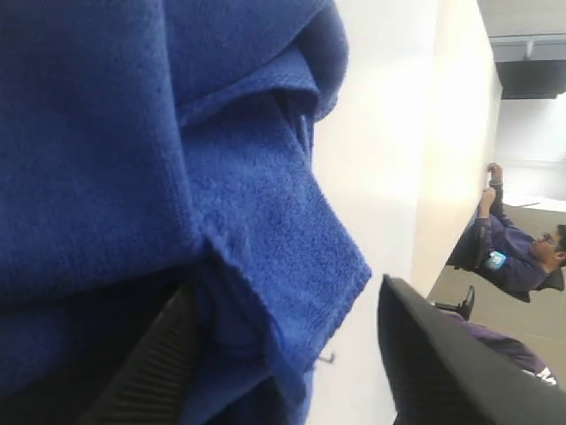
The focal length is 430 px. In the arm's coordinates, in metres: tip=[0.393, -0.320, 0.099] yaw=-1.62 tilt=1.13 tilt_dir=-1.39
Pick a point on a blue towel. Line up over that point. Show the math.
Blue towel: at (157, 119)
Going straight down, the gripper lands at: (264, 304)
Error right in the picture: about -0.030 m
Error up in the picture: about 0.052 m
Picture right, in the arm's axes = (cos(yaw), sin(yaw)) = (cos(-1.62), sin(-1.62)) = (-0.049, -0.999)
Picture up, in the arm's axes = (-sin(yaw), cos(yaw)) = (0.999, -0.049)
Move = error right * picture right + error up * picture up = -0.030 * (-0.049, -0.999) + 0.052 * (0.999, -0.049) = (0.053, 0.027) m
Target = tip + move = (0.393, -0.320) + (0.053, 0.027) = (0.446, -0.293) m
Distance to move = sqrt(0.053^2 + 0.027^2) = 0.059 m
Lined up to begin with (within 0.02 m)? 0.059 >= 0.02, so no
